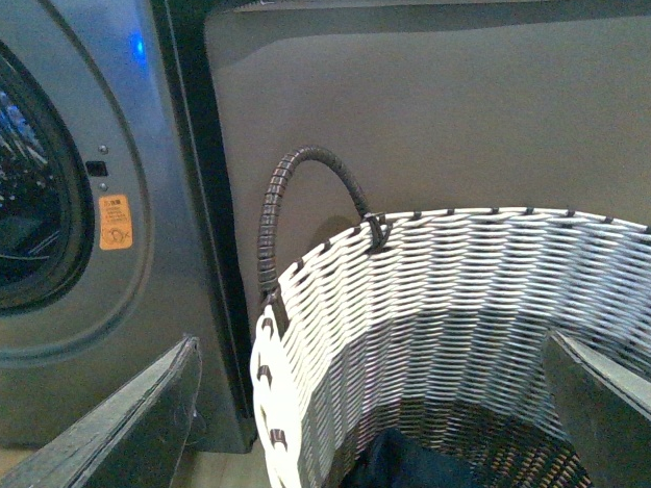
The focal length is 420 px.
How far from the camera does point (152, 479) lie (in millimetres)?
79

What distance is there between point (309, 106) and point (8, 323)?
45.2 centimetres

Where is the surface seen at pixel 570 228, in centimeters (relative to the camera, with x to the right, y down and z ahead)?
(20.9, -1.3, 35.1)

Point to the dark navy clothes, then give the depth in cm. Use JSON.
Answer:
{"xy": [411, 467], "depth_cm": 48.9}

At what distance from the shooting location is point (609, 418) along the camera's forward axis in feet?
0.248

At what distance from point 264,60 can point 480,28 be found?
171mm

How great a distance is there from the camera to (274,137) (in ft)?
1.226

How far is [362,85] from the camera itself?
13.41 inches

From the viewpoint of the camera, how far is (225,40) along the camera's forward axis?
1.113 ft

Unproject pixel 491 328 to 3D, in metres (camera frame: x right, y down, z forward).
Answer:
(0.165, 0.084, 0.411)

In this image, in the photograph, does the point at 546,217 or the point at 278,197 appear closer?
the point at 278,197

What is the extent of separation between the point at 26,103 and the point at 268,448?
1.242 ft

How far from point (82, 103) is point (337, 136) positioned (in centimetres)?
22.4

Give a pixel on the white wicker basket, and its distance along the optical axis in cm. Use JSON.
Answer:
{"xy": [462, 296], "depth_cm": 39.2}

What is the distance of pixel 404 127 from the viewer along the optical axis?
0.355 meters

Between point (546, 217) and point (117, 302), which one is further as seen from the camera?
point (117, 302)

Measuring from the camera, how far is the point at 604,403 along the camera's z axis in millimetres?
77

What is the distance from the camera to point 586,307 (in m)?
0.375

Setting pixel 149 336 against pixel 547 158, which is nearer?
pixel 547 158
